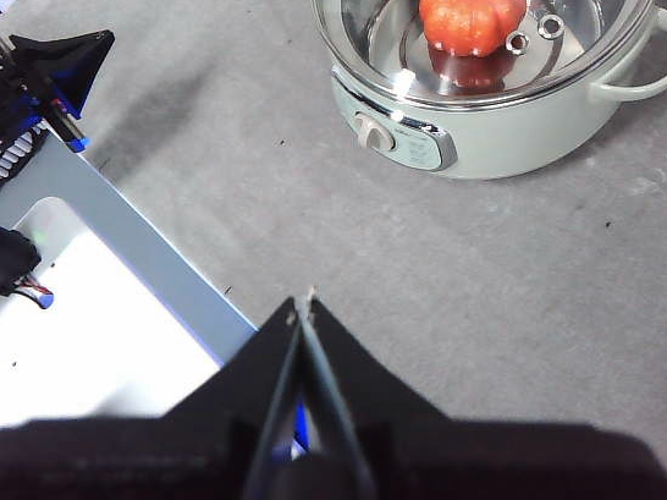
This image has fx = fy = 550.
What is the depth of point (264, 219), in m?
0.534
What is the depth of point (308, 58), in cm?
58.8
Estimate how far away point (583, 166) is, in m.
0.465
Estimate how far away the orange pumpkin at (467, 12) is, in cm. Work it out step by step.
Physical size ~ 8.0 cm
Opposite edges: (421, 18), (525, 5)
Size in the image = sqrt((525 - 421)**2 + (18 - 5)**2) = 105 px
Distance from the camera = focal length * physical size / size in the image = 550 * 8.0 / 105 = 41.9 cm
